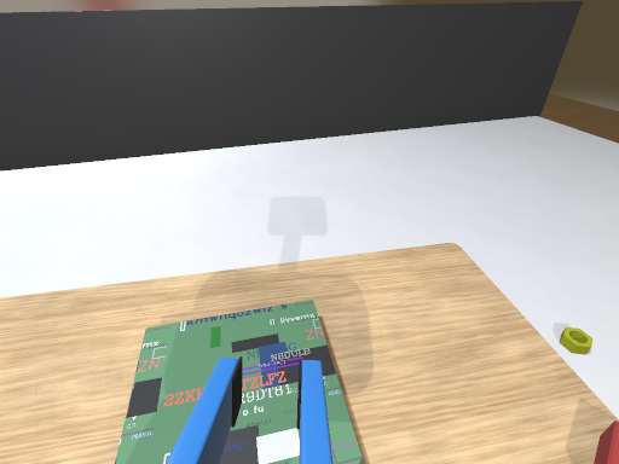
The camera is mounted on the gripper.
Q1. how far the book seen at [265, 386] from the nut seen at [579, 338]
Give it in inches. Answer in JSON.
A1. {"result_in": 10.6}

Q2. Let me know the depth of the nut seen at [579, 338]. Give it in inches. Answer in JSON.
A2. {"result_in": 11.3}

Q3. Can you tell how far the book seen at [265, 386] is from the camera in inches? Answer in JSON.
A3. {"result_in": 9.1}

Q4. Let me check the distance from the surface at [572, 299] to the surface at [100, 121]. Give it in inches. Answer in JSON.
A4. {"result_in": 29.3}

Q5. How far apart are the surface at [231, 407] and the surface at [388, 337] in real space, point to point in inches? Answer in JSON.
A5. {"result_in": 8.1}

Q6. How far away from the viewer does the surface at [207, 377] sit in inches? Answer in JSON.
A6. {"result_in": 9.3}

